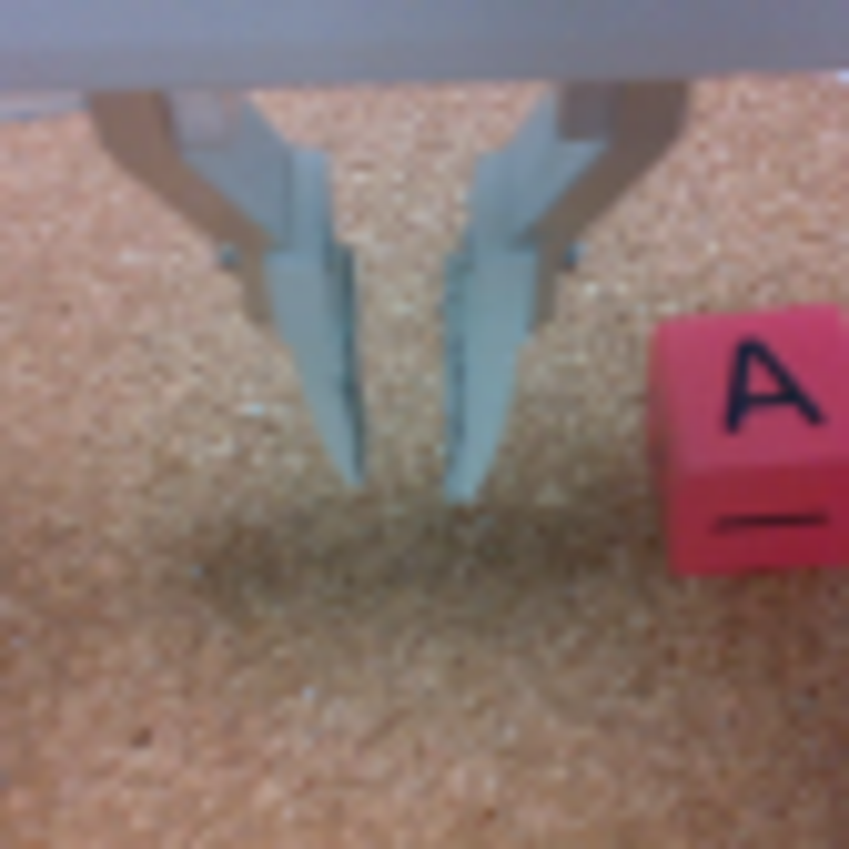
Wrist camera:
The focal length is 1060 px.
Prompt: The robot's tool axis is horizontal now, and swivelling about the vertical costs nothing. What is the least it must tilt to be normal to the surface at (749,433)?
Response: ~86 deg

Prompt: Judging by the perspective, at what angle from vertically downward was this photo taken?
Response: ~40 deg

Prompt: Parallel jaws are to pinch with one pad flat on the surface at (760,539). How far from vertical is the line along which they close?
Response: ~87 deg

